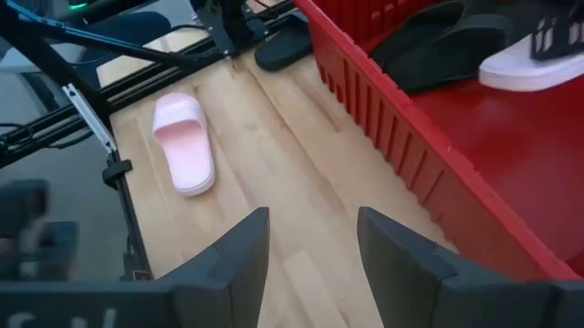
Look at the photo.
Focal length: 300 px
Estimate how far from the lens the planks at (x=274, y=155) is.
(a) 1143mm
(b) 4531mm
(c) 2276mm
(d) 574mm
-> d
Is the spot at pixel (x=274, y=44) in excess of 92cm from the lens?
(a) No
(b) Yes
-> a
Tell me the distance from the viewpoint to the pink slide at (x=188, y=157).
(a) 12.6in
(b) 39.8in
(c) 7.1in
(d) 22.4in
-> d
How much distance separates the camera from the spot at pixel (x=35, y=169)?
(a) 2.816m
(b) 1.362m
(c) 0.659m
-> c
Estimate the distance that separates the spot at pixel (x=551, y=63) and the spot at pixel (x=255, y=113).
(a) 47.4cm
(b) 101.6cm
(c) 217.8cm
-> a
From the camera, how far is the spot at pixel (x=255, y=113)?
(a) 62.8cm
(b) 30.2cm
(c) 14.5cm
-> a
